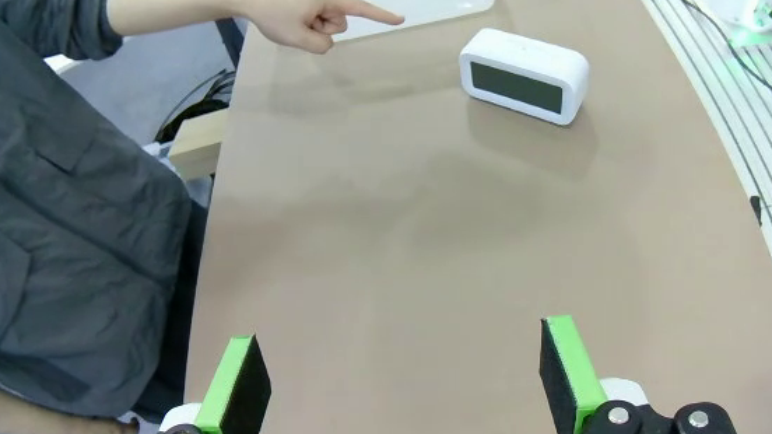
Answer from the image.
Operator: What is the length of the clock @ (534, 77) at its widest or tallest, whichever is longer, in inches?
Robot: Looks like 5.5 inches.
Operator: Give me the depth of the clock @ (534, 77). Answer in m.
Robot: Roughly 0.503 metres.
